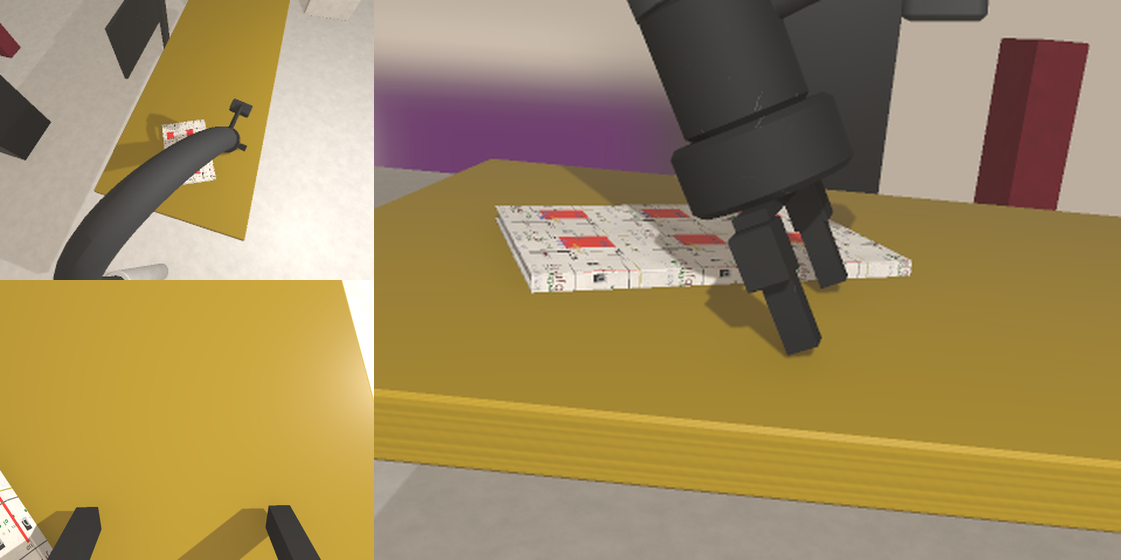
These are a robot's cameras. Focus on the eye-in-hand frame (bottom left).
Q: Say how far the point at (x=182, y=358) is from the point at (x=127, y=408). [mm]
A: 44
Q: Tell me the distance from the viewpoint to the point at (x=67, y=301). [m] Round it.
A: 0.15
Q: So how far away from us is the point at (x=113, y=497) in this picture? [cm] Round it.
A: 14
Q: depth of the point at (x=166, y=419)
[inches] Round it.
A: 6
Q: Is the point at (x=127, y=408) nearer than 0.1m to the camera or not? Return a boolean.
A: False
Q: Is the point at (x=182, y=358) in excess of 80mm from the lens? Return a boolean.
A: True
